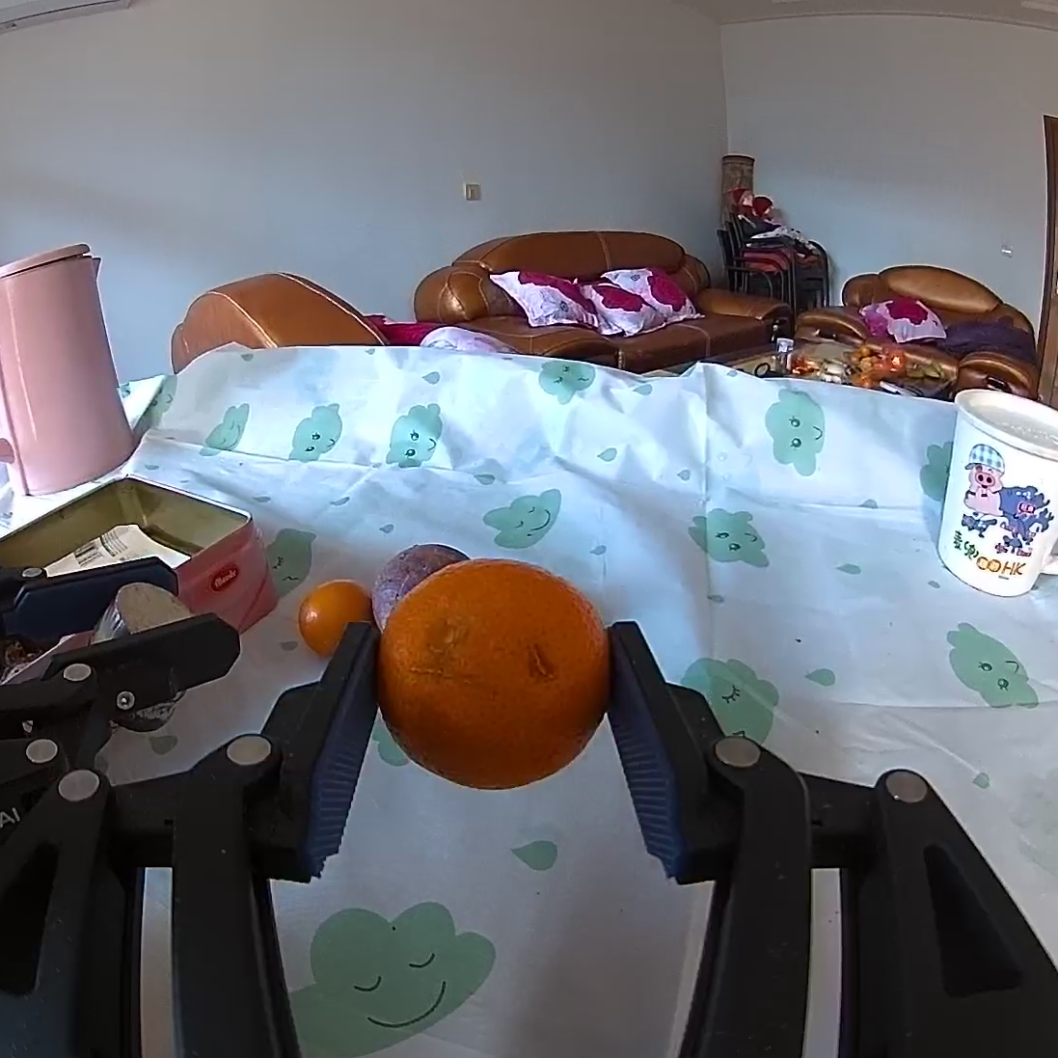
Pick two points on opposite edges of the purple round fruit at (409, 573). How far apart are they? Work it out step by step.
True size ~ 3.7 cm
Endpoints: (373, 604), (444, 545)
Size in the image = sqrt((444 - 373)**2 + (604 - 545)**2) = 92 px
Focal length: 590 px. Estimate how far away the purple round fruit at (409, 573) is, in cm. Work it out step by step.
Depth = focal length * true size / size in the image = 590 * 3.7 / 92 = 23.7 cm
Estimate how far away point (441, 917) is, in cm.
13.9
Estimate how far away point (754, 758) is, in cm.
7.2
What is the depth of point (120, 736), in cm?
19.7
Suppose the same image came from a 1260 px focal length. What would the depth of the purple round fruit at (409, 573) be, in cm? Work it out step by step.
Depth = focal length * true size / size in the image = 1260 * 3.7 / 92 = 50.7 cm
